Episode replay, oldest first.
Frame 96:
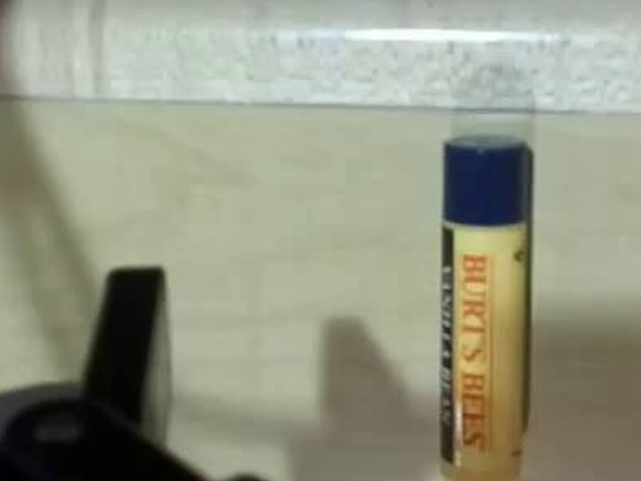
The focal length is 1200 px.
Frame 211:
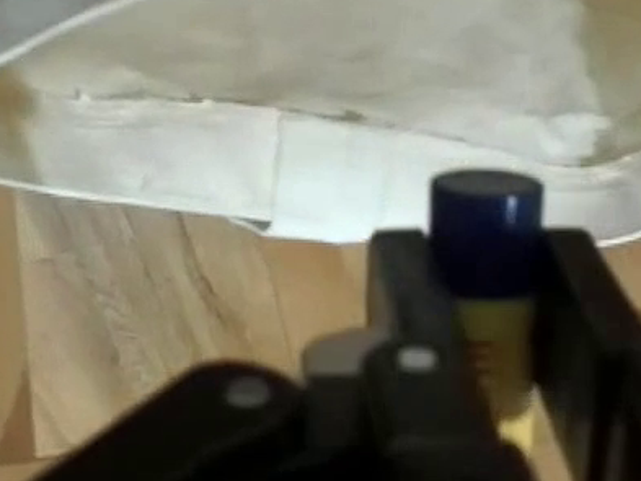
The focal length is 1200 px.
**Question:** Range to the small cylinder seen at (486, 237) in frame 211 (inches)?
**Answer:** 6.3 inches

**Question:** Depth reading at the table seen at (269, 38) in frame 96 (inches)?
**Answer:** 9.5 inches

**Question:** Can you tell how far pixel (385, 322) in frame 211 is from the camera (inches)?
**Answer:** 5.9 inches

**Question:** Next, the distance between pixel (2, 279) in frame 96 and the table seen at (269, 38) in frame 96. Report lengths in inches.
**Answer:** 3.2 inches

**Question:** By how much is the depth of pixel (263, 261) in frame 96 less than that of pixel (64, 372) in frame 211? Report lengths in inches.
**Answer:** 59.0 inches

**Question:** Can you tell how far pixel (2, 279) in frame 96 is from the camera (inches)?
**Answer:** 10.4 inches

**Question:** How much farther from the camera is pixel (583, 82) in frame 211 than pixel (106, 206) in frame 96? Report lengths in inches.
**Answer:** 4.3 inches

